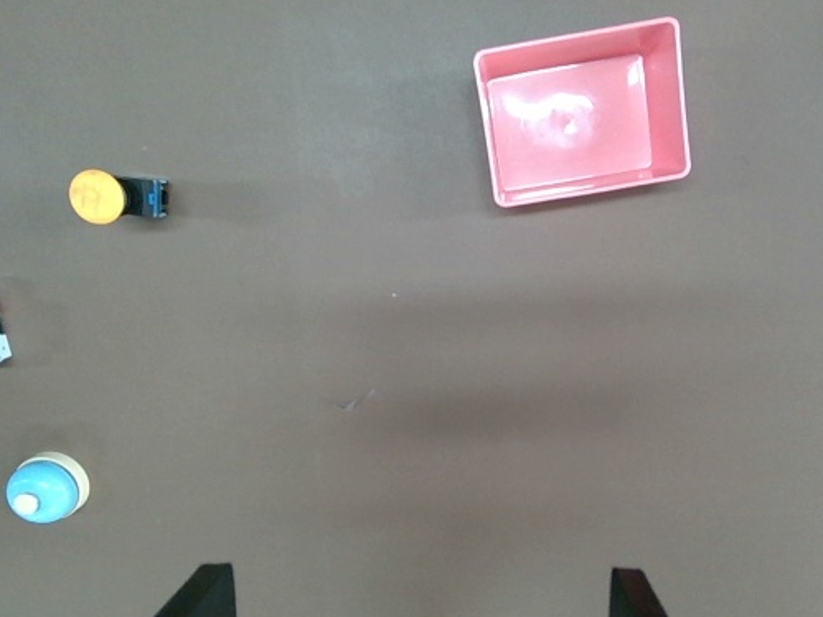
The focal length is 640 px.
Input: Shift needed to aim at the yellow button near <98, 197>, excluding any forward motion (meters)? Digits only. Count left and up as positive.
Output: (+0.256, +0.137)
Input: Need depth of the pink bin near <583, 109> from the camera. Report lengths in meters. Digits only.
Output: 0.515
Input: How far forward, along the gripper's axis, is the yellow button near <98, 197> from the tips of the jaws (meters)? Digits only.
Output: 0.314
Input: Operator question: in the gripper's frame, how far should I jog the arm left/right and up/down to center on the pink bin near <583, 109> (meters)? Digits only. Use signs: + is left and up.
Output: (-0.105, +0.214)
